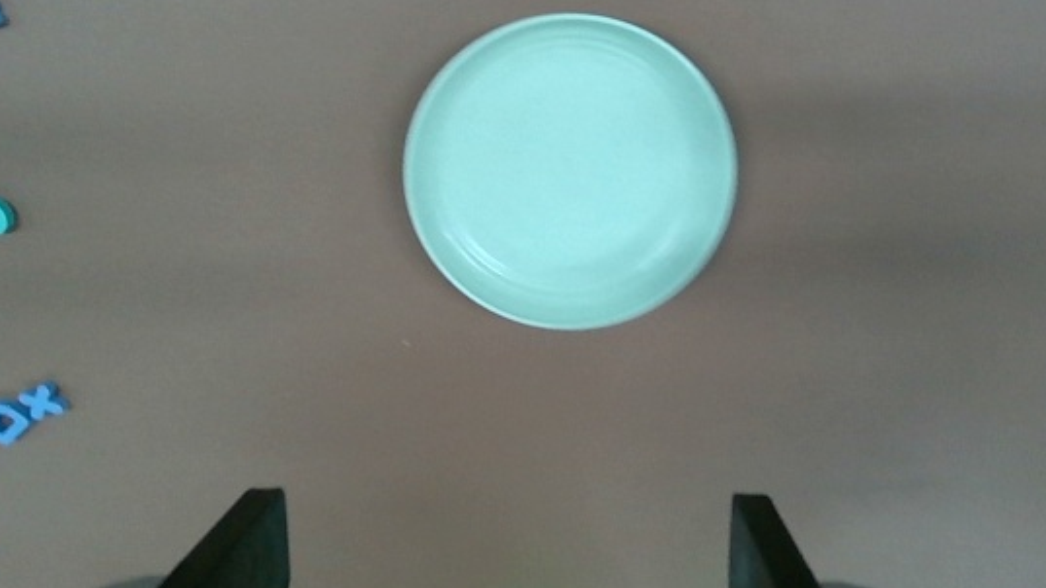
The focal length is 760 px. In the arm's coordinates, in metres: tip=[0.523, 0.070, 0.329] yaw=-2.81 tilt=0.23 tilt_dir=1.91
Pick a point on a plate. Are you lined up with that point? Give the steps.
Plate: pixel (571, 164)
Spot straight below the gripper: (541, 157)
Offset right in the image ≈ 0.020 m
Offset up in the image ≈ -0.005 m
Image right, in the arm's axes = (cos(yaw), sin(yaw)) = (cos(-2.81), sin(-2.81)) = (-0.946, -0.326)
Image up, in the arm's axes = (-sin(yaw), cos(yaw)) = (0.326, -0.946)
Move = offset right * image right + offset up * image up = 0.020 * (-0.946, -0.326) + (-0.005) * (0.326, -0.946) = (-0.021, -0.002) m
Goal = tip + move = (0.523, 0.070) + (-0.021, -0.002) = (0.502, 0.068) m
Length of the move = sqrt((-0.021)^2 + (-0.002)^2) = 0.021 m
Lined up (within 0.02 m)? 0.021 >= 0.02, so no
